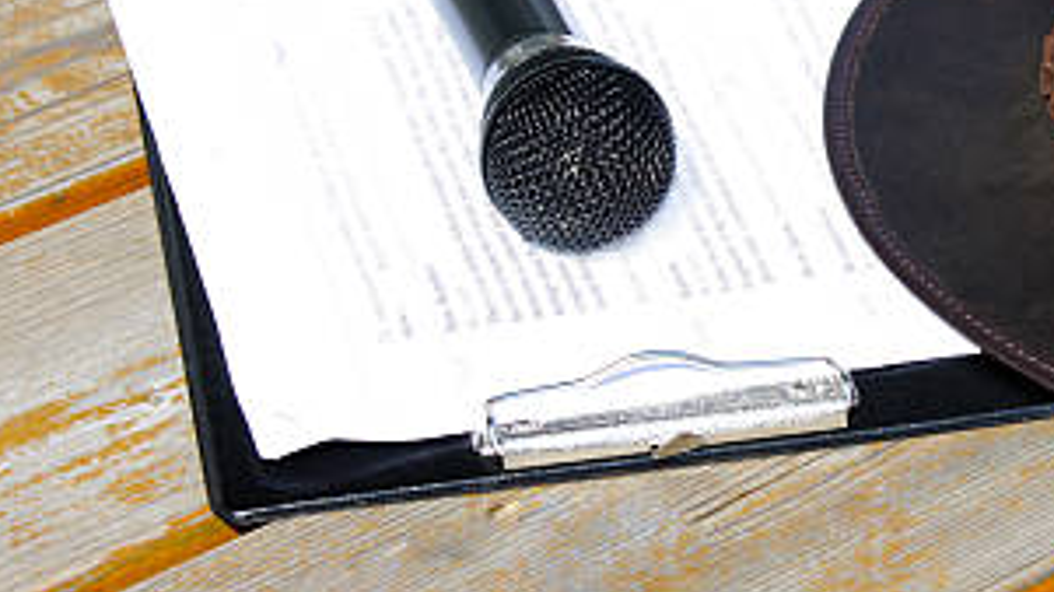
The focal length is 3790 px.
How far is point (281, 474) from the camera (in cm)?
112.0
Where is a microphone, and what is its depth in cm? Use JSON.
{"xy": [519, 40], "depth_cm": 119.2}
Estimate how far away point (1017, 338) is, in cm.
112.3
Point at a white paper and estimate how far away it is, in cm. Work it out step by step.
Position in the image: (397, 106)
Opposite edges: (152, 127), (817, 120)
Size in pixels = √((817 − 152)² + (127 − 120)²) = 665 px
Actual size ≈ 21.5 cm
Depth = focal length × actual size ÷ size in pixels = 3790 × 21.5 ÷ 665 = 122.5 cm
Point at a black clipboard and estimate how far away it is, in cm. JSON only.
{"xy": [456, 457], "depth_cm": 112.7}
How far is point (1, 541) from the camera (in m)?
1.11
